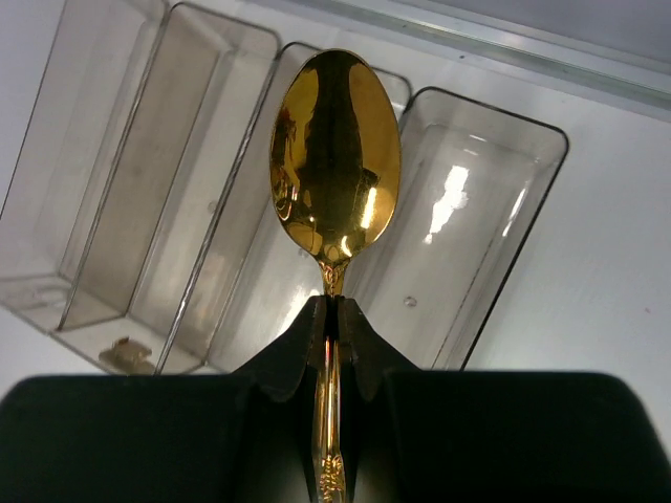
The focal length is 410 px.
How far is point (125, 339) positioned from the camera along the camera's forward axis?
0.29m

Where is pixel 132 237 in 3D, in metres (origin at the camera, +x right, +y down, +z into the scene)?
(-0.156, -0.010, 0.323)

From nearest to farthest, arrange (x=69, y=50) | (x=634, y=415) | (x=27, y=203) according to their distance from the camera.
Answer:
(x=634, y=415)
(x=69, y=50)
(x=27, y=203)

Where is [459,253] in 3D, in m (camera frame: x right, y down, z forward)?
(0.080, 0.002, 0.260)

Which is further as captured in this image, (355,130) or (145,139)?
(145,139)

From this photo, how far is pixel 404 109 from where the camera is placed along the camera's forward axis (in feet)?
0.82

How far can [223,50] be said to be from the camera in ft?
0.98

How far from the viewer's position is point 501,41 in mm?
260

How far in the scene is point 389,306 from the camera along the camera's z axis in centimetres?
27.2

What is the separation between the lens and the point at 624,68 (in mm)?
242

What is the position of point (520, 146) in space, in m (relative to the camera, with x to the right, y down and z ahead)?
(0.113, -0.062, 0.246)

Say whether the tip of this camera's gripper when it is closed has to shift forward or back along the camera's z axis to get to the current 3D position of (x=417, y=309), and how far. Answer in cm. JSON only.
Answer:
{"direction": "forward", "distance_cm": 11.8}

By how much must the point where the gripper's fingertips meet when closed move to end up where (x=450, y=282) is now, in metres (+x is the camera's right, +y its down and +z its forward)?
(0.075, 0.000, 0.113)

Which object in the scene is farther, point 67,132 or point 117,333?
point 67,132

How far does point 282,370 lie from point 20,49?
1.398 ft

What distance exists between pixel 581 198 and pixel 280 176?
7.70 inches

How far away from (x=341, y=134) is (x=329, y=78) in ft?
0.06

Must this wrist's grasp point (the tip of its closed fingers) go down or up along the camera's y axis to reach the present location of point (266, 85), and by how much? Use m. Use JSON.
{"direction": "up", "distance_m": 0.115}

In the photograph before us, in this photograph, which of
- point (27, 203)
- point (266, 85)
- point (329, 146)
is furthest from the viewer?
point (27, 203)

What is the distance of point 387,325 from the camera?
273mm

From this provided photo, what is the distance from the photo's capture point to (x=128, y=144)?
274 mm

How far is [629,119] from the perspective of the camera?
235 millimetres

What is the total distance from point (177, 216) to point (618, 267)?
0.30 meters

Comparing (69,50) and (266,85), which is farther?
(69,50)

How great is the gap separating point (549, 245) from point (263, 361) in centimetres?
21.6

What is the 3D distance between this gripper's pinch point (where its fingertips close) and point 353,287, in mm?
130

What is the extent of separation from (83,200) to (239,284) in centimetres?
15.8
